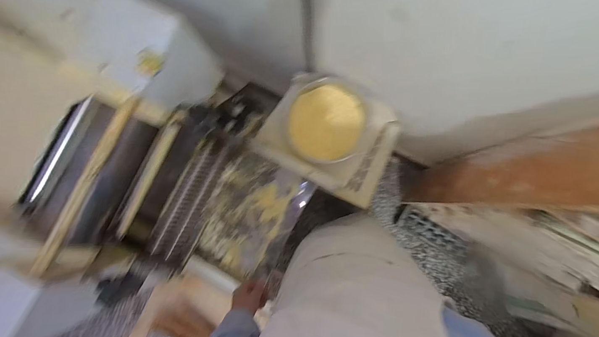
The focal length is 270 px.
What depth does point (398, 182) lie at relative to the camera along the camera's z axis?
54.06 inches

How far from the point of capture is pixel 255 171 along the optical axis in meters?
0.861

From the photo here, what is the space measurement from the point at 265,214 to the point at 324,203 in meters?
0.550

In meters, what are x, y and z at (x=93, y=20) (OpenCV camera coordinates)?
(-0.327, -0.235, 0.435)

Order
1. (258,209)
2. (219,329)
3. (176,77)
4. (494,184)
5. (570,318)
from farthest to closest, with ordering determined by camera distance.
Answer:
(570,318)
(258,209)
(494,184)
(219,329)
(176,77)

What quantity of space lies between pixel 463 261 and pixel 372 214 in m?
0.473

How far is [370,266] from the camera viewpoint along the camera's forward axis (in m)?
0.462

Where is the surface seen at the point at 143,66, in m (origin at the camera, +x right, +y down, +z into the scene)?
(-0.241, -0.158, 0.425)

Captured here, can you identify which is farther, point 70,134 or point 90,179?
point 70,134

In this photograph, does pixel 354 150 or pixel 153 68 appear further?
pixel 354 150

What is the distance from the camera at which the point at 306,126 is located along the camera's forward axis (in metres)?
0.825

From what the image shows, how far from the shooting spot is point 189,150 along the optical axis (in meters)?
0.671

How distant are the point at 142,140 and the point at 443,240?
4.213ft

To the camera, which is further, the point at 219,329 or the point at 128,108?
the point at 219,329

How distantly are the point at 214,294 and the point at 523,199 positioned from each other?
78.2 centimetres

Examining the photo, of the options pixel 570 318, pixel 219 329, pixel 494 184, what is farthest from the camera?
pixel 570 318

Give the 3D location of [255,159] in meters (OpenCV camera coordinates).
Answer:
(-0.139, -0.027, 0.862)

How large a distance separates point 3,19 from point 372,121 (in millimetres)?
811

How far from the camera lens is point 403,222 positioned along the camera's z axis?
4.233 ft

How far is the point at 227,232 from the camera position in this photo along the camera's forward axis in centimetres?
86.1

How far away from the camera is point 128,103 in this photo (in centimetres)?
45.2

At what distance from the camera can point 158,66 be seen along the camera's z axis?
439mm

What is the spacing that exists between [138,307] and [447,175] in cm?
99.9
